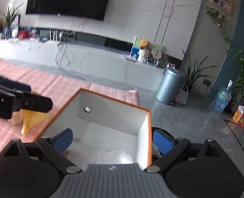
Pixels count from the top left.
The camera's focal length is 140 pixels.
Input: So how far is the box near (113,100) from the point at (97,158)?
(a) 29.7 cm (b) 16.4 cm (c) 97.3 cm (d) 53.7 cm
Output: (b)
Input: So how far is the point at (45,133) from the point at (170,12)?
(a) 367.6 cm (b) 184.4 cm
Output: (b)
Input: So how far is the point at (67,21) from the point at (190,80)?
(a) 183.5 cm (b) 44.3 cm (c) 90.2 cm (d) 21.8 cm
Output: (a)
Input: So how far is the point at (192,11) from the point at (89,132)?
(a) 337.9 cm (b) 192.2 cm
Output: (b)
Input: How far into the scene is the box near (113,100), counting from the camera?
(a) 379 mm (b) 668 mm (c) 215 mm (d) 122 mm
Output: (a)
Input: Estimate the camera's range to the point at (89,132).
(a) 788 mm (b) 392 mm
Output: (b)
